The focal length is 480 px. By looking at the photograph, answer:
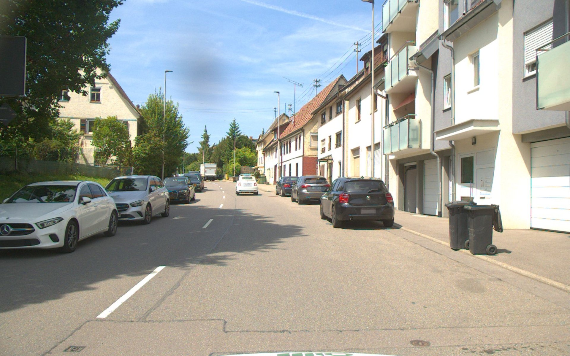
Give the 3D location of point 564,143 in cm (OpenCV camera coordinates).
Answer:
(694, -77, 1211)

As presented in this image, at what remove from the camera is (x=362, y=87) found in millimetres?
29092

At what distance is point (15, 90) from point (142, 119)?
92.7ft

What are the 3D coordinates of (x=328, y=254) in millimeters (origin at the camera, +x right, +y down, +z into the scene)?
(746, 1459, 9203)

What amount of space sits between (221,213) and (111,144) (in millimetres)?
16414

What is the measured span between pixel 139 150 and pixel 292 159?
15.5 meters

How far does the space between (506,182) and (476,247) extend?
16.0 ft

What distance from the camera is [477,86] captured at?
1451 cm

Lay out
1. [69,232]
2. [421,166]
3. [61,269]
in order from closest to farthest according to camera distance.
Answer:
[61,269] → [69,232] → [421,166]

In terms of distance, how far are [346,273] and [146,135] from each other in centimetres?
3370

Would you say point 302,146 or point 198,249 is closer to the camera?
point 198,249

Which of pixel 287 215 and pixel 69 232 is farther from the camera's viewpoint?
pixel 287 215

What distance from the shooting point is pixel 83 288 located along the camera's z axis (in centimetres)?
662

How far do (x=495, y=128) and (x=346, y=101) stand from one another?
818 inches

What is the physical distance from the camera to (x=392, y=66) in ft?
69.5

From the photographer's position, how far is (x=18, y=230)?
872 cm

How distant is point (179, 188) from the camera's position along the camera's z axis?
2670cm

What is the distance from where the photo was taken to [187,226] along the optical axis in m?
14.8

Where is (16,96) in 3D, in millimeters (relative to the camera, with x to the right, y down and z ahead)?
(-7044, -1941, 12354)

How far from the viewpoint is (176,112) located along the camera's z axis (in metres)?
43.7

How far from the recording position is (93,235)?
1109 cm

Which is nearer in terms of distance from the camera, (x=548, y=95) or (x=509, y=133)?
(x=548, y=95)

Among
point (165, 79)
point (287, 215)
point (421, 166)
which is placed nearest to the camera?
point (287, 215)
